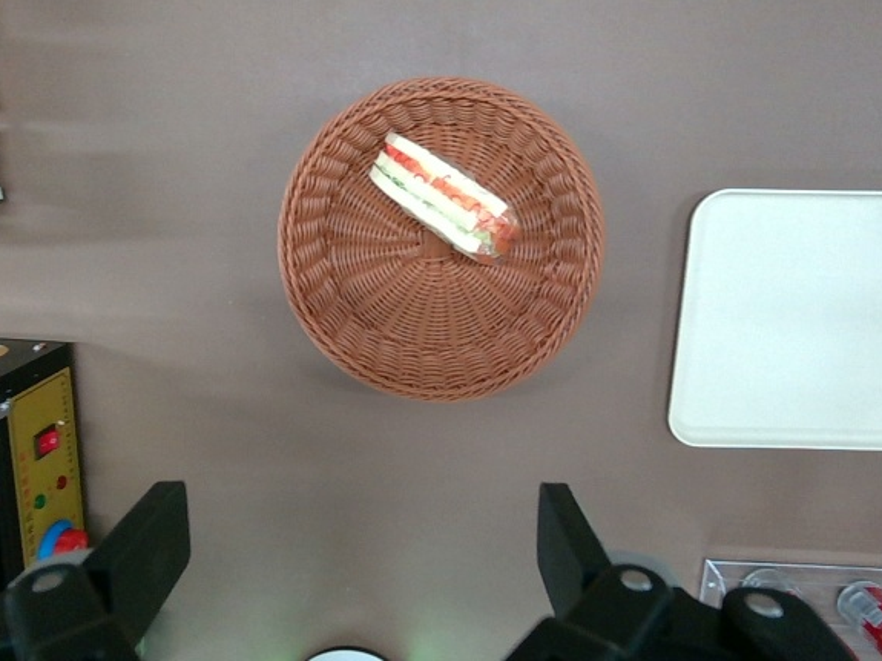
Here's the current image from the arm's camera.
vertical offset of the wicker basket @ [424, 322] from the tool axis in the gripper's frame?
4.1 centimetres down.
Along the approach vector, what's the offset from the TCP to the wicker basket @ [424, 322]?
43.1 centimetres.
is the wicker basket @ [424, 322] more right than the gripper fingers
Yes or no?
Yes.
